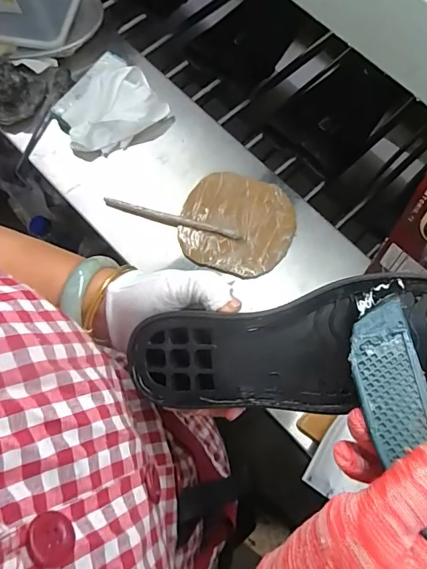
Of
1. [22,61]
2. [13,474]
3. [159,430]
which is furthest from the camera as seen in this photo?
[22,61]

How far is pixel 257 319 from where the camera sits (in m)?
0.276

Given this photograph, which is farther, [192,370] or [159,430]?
[159,430]

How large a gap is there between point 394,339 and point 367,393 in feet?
0.116

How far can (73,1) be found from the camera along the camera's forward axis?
726 mm

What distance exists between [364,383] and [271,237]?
0.384 meters

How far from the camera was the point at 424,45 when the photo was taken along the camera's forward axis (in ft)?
1.030

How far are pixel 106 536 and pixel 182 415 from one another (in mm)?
225

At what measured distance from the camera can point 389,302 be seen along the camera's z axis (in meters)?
0.249

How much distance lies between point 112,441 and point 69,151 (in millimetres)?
516

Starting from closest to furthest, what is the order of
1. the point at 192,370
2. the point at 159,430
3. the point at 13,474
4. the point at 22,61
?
the point at 13,474 → the point at 192,370 → the point at 159,430 → the point at 22,61

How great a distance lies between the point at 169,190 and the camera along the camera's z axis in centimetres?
63.9

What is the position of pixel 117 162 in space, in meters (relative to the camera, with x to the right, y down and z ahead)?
(-0.134, -0.185, 0.676)

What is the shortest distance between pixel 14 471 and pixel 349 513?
6.14 inches

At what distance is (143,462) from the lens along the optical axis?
289 millimetres

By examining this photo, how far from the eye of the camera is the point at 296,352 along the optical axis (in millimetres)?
276

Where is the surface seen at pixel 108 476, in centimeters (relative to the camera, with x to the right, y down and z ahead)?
(-5.4, 10.5, 26.2)

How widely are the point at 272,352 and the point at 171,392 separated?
0.232 ft

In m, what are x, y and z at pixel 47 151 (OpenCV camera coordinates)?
(-0.233, -0.199, 0.678)

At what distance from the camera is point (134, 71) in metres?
0.669

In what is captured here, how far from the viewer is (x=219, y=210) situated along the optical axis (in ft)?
2.033

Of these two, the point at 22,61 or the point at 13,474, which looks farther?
the point at 22,61
